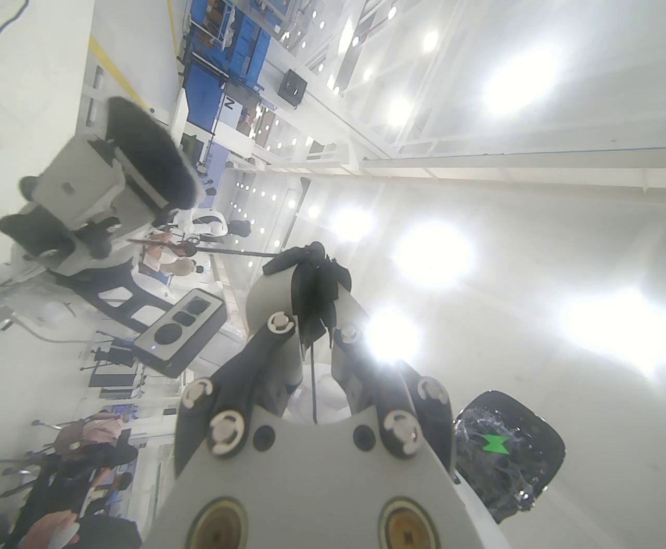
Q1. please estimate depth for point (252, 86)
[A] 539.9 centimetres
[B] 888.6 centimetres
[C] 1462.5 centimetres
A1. [A]

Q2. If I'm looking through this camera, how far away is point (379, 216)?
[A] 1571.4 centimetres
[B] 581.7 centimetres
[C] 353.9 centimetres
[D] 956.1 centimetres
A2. [B]

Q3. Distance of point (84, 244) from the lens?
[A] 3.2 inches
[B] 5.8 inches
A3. [B]

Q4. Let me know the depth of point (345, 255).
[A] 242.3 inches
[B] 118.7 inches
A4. [A]

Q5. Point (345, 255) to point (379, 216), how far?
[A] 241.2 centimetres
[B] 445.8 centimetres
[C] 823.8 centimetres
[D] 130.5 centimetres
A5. [D]

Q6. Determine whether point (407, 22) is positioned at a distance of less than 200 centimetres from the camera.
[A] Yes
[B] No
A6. [B]

